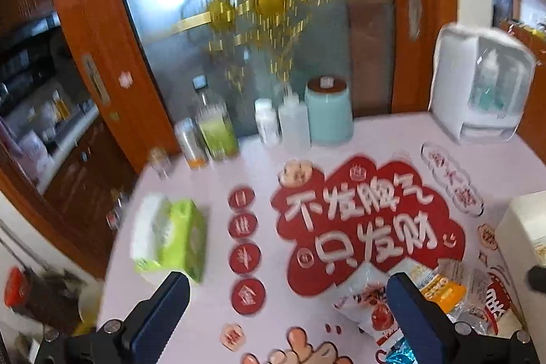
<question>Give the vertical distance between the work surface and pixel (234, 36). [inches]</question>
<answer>Approximately 10.3 inches</answer>
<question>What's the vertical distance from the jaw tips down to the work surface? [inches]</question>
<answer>Approximately 8.9 inches</answer>
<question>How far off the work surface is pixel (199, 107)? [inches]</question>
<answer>Approximately 5.9 inches</answer>
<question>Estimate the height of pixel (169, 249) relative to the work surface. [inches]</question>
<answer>Approximately 2.7 inches</answer>
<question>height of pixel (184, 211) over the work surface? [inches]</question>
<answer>Approximately 2.6 inches</answer>
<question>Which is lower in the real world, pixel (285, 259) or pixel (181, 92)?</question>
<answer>Pixel (285, 259)</answer>
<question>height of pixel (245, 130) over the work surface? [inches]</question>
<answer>Approximately 0.6 inches</answer>
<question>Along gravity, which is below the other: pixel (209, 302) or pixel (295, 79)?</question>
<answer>Pixel (209, 302)</answer>
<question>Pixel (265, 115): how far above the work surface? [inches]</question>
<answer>Approximately 3.5 inches</answer>
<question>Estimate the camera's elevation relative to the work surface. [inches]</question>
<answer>Approximately 13.7 inches</answer>
